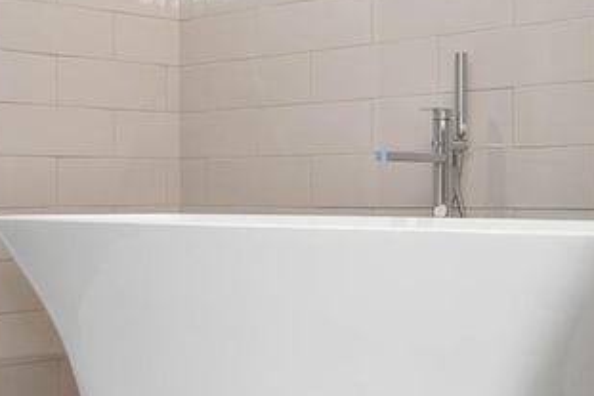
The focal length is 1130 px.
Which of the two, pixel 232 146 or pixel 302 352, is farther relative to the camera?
pixel 232 146

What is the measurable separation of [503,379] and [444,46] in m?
1.43

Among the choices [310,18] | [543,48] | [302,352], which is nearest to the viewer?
[302,352]

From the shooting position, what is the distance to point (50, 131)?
3.62 m

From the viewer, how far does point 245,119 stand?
3839 mm

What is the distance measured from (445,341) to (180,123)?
7.11 ft

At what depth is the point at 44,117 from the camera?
11.8 feet

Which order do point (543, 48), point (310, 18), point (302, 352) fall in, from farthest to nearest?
point (310, 18), point (543, 48), point (302, 352)

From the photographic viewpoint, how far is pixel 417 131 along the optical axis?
332cm

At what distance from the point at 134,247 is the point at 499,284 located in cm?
88

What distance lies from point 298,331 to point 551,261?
57cm

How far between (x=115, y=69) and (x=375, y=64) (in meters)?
0.94

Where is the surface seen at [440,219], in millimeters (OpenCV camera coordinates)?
(363, 54, 2947)

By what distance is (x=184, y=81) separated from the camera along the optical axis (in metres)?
4.05

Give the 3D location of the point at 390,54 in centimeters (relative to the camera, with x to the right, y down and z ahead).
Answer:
(27, -42, 340)

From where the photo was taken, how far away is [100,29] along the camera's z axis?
3.78m

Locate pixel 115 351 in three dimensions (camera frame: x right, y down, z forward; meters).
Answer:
(-0.43, 0.36, 2.67)

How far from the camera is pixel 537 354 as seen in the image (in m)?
2.02

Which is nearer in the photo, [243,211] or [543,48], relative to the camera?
[543,48]

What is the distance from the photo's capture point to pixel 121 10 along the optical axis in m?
3.86

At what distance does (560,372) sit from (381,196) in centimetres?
139

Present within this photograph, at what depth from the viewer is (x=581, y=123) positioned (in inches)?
117

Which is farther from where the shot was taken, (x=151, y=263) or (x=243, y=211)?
(x=243, y=211)
